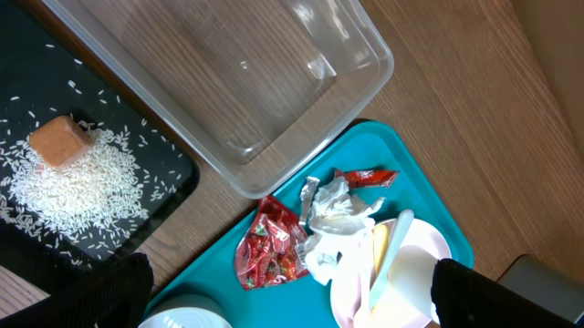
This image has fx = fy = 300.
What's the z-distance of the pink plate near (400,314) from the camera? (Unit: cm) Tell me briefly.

Roughly 42.4cm.

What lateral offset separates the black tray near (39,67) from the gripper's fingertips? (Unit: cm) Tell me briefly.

24.0cm left, more or less.

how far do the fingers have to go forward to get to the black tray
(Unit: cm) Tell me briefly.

Roughly 21.9cm.

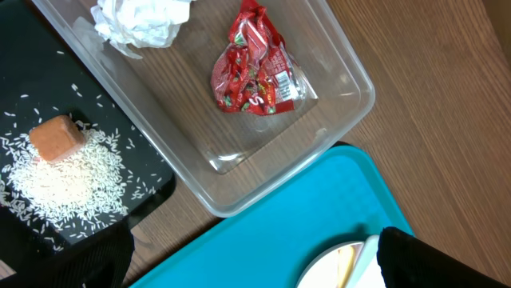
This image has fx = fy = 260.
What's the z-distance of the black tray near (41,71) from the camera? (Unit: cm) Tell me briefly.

Roughly 27.2cm.

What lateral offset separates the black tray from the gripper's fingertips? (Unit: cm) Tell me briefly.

22.7cm left, more or less.

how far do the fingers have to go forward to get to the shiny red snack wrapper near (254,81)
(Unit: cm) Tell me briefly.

Roughly 21.8cm.

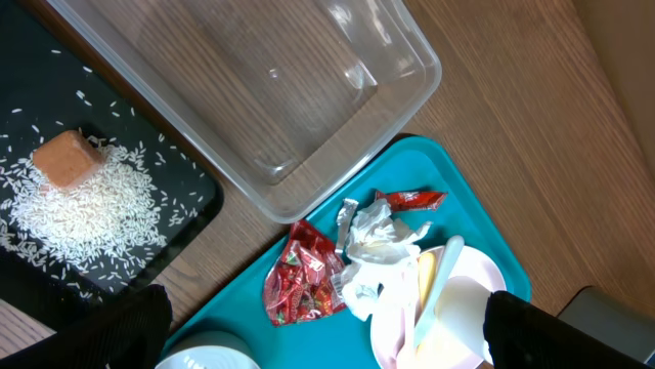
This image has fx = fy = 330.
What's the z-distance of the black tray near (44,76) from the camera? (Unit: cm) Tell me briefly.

Roughly 27.8cm.

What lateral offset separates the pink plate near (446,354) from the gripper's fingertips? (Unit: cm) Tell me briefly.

15.2cm right, more or less.

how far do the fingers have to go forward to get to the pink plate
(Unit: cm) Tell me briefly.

Roughly 21.5cm.

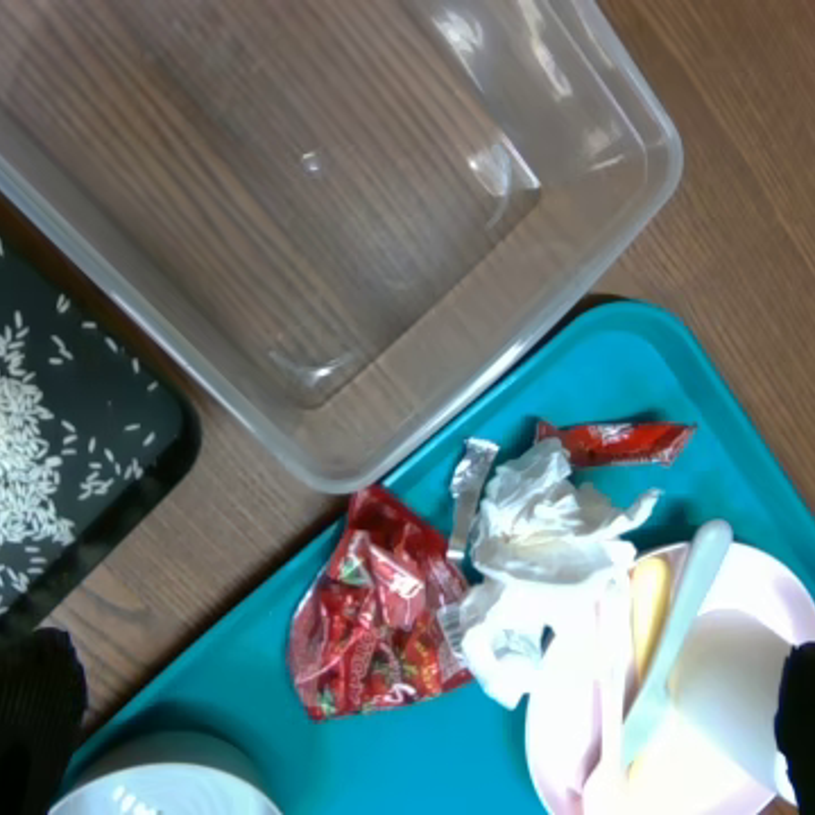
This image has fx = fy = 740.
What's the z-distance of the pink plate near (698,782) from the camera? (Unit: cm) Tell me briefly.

Roughly 42.4cm.

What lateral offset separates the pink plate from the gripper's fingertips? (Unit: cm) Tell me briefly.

15.5cm right, more or less.

